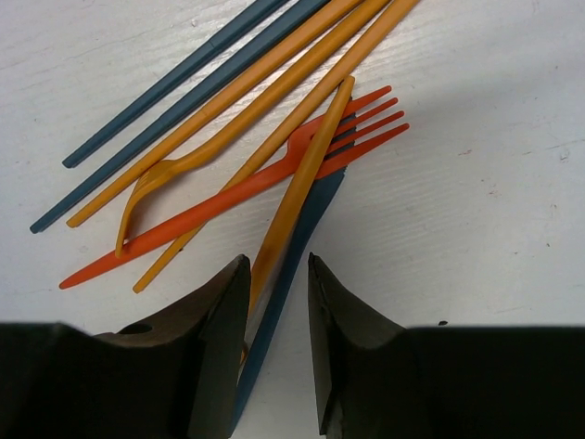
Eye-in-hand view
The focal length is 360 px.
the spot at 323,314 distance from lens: 3 in
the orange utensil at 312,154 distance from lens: 6 in
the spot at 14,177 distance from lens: 7 in
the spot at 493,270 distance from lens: 6 in
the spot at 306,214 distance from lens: 6 in
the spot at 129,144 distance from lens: 6 in
